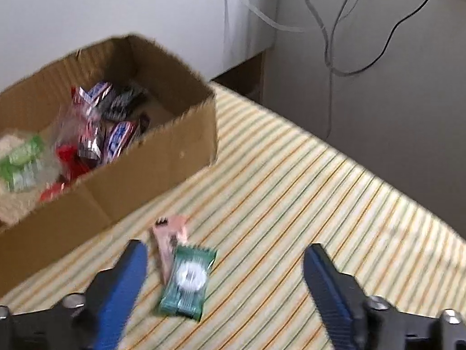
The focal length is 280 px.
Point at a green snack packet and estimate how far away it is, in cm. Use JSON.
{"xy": [184, 294], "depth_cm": 15.4}
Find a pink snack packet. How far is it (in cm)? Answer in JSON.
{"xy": [169, 231], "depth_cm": 18.3}
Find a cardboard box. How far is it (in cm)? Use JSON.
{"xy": [179, 147], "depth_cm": 18.0}
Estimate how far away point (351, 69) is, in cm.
48.0
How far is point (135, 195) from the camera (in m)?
0.184
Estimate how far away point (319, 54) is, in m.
0.511
